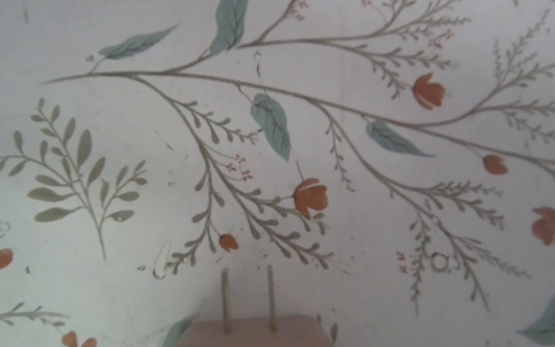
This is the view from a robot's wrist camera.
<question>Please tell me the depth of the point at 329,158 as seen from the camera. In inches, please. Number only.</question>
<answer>4.3</answer>
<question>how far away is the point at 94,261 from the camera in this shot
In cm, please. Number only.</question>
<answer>9.9</answer>
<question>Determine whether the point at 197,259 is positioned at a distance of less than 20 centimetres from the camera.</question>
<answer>Yes.</answer>
